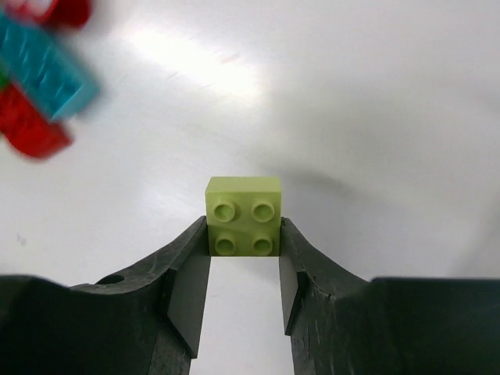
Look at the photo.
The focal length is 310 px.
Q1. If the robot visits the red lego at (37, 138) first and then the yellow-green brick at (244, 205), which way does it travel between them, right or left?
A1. right

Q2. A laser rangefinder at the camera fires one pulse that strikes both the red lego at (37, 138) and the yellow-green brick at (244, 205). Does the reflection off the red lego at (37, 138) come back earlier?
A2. no

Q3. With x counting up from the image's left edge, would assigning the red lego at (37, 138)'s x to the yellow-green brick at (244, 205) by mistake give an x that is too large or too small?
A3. too small

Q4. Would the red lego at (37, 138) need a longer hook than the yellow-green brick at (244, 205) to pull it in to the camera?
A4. yes

